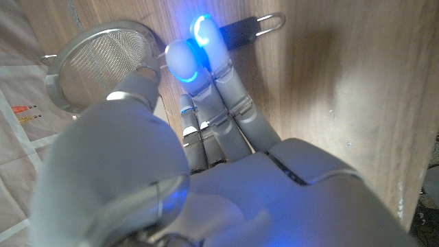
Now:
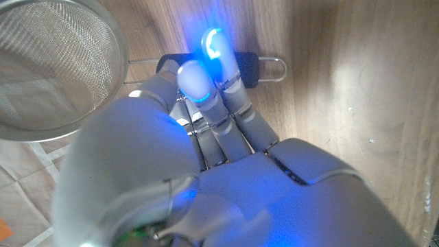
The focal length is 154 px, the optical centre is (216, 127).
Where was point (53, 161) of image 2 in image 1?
[37, 150]
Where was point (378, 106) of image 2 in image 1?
[356, 109]
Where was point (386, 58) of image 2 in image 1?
[363, 64]
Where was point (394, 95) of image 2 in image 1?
[370, 100]
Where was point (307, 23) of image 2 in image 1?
[293, 26]
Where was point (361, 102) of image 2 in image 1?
[340, 105]
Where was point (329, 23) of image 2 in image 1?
[313, 27]
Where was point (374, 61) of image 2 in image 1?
[352, 66]
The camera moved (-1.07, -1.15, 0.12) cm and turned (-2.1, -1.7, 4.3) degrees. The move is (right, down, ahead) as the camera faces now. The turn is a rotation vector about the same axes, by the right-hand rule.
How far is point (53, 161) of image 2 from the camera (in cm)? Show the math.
In image 1: (37, 150)
Lens distortion: small
With the camera's turn undone = (37, 150) rotated by (2.1, 1.7, -4.3) degrees = (50, 156)
Shift in y = 156 − 161 = -5 px, too small to triangulate
Depth ≈ 43.5 cm
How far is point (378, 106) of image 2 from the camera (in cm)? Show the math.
In image 1: (356, 109)
Lens distortion: small
With the camera's turn undone = (356, 109) rotated by (2.1, 1.7, -4.3) degrees = (363, 92)
Shift in x = 363 − 378 = -15 px
Pixels from centre = 363 − 216 = 147 px
Depth = (focal length × move right − pixels from centre × move ahead) ÷ shift = (154 × (-1.07) − 147 × 0.12) ÷ (-15) = (-164.78 − 17.64) ÷ (-15) = -182.42 ÷ (-15) = 12.2 cm
